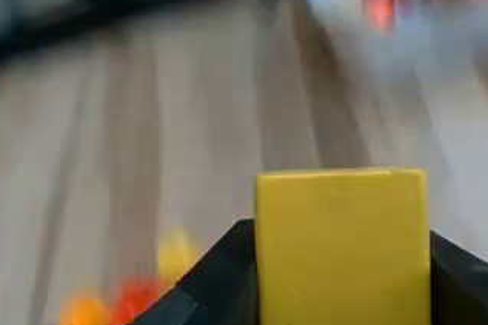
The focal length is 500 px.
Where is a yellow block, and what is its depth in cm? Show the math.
Position in the image: (340, 219)
Opposite edges: (260, 304), (428, 300)
Apparent size = sqrt((428 - 260)^2 + (304 - 300)^2) = 168 px
Physical size ≈ 2.6 cm
Depth = focal length * physical size / apparent size = 500 * 2.6 / 168 = 7.7 cm
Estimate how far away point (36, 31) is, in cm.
56.6
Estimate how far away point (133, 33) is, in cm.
54.2
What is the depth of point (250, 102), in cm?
42.6
